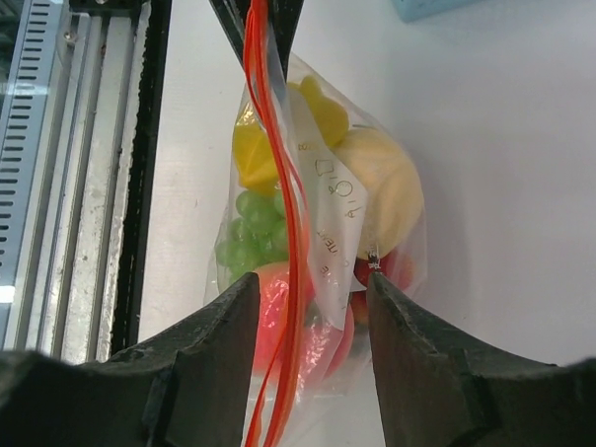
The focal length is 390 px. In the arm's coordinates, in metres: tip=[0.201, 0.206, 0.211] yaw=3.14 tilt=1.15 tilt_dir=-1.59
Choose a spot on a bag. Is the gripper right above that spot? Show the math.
Bag: pixel (326, 212)
Spot straight below the gripper: (310, 291)
Error right in the image ≈ 0.008 m
Error up in the image ≈ 0.041 m
Image right, in the arm's axes = (cos(yaw), sin(yaw)) = (cos(3.14), sin(3.14)) = (-1.000, 0.002)
Image up, in the arm's axes = (-sin(yaw), cos(yaw)) = (-0.002, -1.000)
Move = error right · image right + error up · image up = 0.008 · (-1.000, 0.002) + 0.041 · (-0.002, -1.000) = (-0.008, -0.041) m
Target = tip + move = (0.201, 0.206) + (-0.008, -0.041) = (0.193, 0.165) m
Distance to move = √((-0.008)² + (-0.041)²) = 0.042 m
Lined up (within 0.02 m)? 0.042 ≥ 0.02, so no
